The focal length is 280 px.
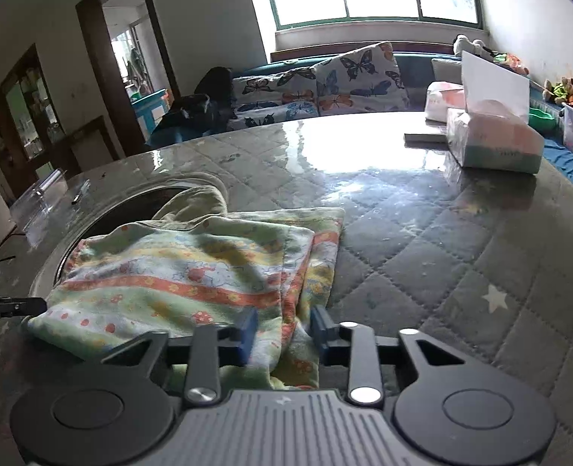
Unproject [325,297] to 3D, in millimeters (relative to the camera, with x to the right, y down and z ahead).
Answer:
(25, 41, 173)

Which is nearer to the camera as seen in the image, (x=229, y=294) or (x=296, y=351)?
(x=296, y=351)

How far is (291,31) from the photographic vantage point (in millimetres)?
2063

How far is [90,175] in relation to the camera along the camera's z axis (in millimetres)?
632

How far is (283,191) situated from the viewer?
1.021ft

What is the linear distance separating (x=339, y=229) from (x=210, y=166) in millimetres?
276

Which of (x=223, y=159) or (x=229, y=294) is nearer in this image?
(x=229, y=294)

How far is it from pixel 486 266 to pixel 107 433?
0.232 metres

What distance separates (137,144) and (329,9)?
2.325m

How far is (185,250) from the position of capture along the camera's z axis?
22.1 centimetres

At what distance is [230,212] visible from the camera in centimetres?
29.4

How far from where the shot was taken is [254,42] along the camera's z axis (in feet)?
5.576

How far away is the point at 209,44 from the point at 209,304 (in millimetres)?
2210

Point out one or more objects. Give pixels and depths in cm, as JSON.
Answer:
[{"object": "tissue box", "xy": [494, 143], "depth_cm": 24.7}]

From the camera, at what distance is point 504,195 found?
0.755 feet

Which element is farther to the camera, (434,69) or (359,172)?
(434,69)

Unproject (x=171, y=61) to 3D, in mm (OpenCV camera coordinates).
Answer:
(-922, -1400, 1814)

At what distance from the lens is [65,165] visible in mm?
2427
